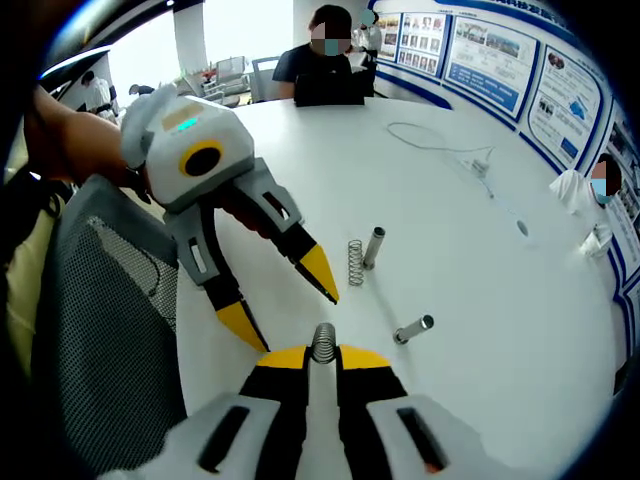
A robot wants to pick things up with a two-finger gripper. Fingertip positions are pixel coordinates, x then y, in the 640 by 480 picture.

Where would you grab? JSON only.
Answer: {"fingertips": [[384, 334], [436, 326]]}

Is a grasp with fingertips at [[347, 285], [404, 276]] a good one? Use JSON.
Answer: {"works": false, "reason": "misses"}

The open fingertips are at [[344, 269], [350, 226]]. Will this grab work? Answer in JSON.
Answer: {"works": false, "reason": "misses"}

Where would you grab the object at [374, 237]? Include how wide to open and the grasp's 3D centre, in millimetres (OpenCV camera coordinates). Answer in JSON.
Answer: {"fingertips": [[365, 273], [368, 228]], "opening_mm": 55, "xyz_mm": [44, 2, 209]}

